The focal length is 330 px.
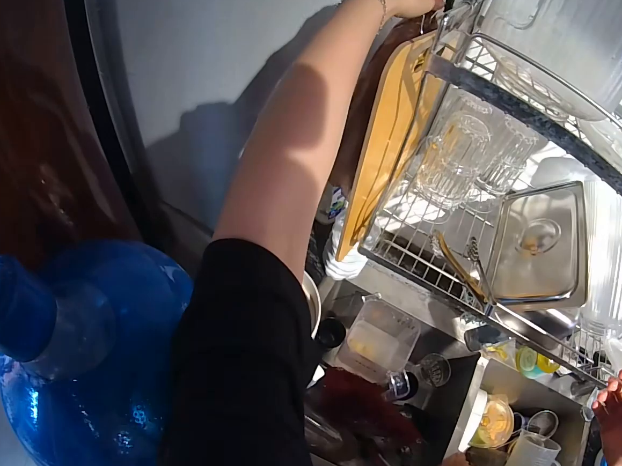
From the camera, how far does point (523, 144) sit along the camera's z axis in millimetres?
394

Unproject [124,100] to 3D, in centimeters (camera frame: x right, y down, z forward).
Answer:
(-70.9, -51.6, 102.6)

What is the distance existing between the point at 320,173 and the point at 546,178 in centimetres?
48.9

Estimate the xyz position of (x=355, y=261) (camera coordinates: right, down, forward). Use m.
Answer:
(0.089, 0.057, 0.654)

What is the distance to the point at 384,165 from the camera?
395mm

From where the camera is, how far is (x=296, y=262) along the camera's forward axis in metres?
0.214

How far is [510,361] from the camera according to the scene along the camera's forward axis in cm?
66.1

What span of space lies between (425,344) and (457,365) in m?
0.107

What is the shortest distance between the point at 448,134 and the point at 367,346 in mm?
565

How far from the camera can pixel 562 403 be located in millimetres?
604

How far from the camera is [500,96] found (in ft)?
0.660

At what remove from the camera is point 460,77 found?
211 millimetres

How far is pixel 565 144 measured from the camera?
0.192m

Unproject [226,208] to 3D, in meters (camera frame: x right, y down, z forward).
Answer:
(-0.050, -0.015, 0.189)

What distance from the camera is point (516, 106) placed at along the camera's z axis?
19.8cm

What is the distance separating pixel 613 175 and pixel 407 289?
0.578 m
